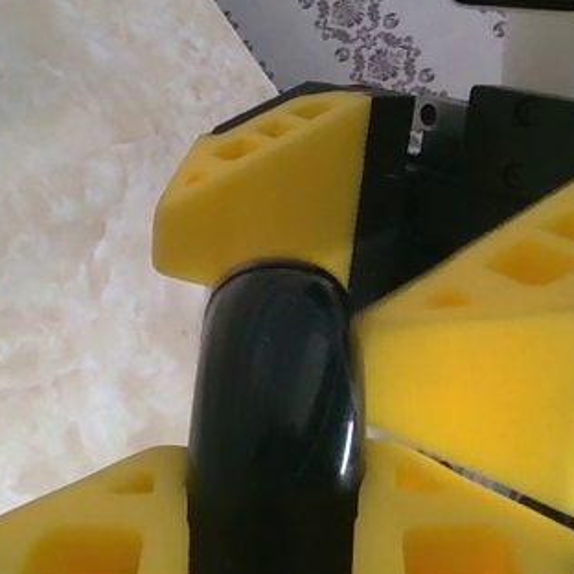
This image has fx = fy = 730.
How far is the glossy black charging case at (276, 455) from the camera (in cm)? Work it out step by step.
Physical size ≈ 1.9 cm
Edges: (188, 455), (361, 455)
Size in the image = 361 − 188 = 173 px
Depth = focal length × physical size ÷ size in the image = 730 × 1.9 ÷ 173 = 8.0 cm
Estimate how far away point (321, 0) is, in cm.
67.0
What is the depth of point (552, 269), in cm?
10.6
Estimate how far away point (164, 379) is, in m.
0.395
